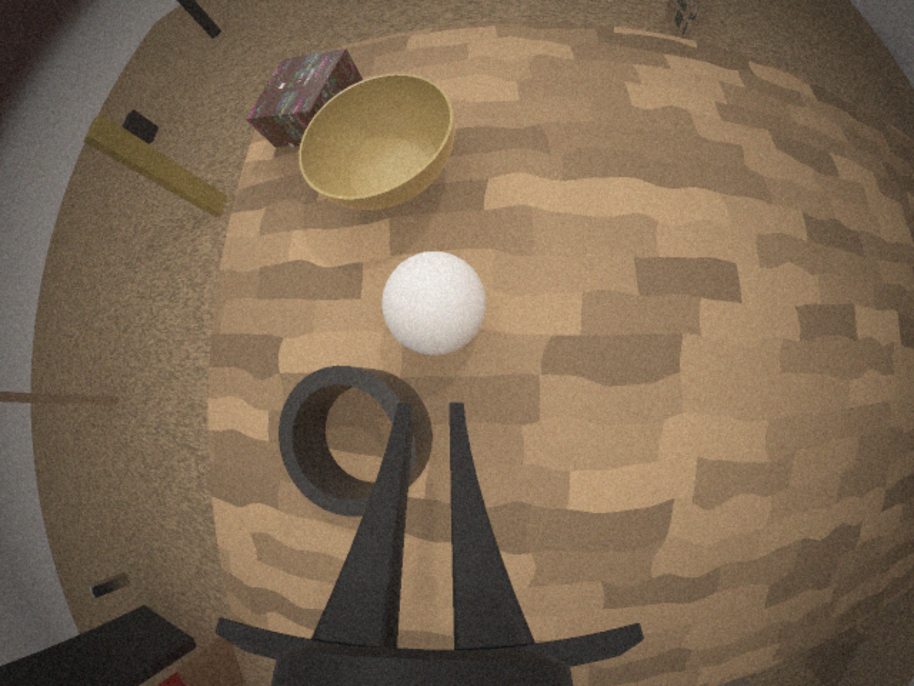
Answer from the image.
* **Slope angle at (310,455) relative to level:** 90 degrees
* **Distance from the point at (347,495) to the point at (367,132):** 30 centimeters
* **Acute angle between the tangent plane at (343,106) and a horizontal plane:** 81 degrees
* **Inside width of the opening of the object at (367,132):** 12 centimeters
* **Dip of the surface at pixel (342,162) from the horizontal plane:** 51 degrees
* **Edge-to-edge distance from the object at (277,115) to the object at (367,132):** 1 centimeter
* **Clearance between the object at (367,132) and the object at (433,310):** 5 centimeters
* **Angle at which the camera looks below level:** 79 degrees
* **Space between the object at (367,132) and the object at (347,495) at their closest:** 11 centimeters
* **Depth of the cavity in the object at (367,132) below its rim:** 5 centimeters
